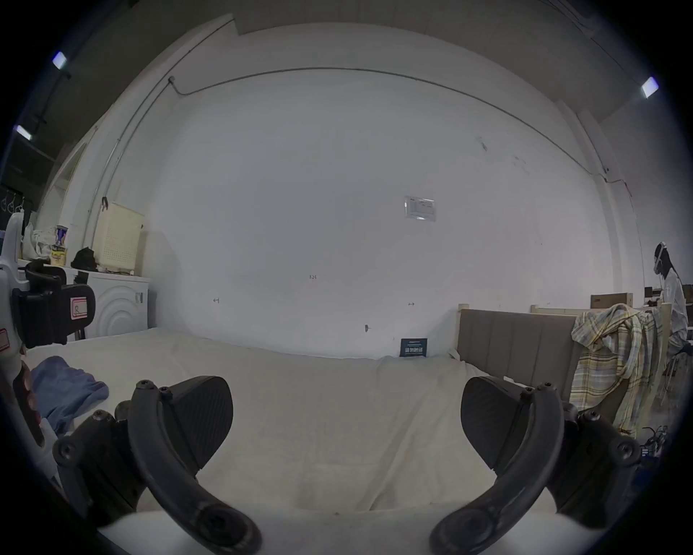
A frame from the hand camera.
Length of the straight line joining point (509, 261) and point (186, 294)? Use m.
2.4 metres.
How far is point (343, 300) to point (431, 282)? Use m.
0.6 metres.
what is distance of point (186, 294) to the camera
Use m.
1.2 metres.
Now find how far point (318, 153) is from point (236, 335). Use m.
1.4 metres.
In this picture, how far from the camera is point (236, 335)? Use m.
1.2 metres.
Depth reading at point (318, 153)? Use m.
1.3 metres.
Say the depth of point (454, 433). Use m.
0.4 metres.
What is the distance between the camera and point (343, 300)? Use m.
1.2 metres.
